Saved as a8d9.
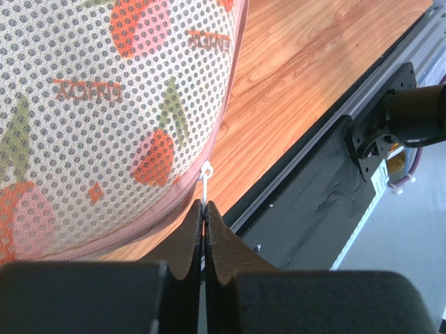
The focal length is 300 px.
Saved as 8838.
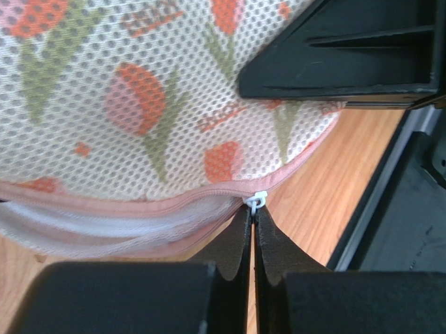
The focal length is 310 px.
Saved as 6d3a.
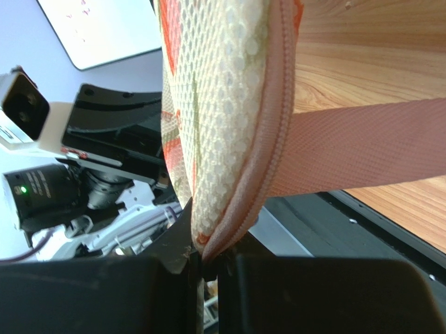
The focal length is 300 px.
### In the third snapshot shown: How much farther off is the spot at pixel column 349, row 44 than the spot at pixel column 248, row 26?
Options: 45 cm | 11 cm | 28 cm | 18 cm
11 cm

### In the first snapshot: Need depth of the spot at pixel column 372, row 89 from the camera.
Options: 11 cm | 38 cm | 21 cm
38 cm

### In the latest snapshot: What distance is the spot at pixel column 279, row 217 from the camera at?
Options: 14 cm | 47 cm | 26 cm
47 cm

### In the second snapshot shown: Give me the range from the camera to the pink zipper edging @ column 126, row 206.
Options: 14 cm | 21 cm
14 cm

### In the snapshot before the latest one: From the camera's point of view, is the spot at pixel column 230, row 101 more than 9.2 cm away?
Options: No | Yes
Yes

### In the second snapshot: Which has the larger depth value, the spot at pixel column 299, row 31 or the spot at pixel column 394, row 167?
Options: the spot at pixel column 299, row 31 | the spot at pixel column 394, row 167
the spot at pixel column 394, row 167

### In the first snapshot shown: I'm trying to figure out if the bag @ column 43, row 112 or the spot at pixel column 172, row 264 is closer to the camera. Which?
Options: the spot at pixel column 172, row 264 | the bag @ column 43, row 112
the spot at pixel column 172, row 264

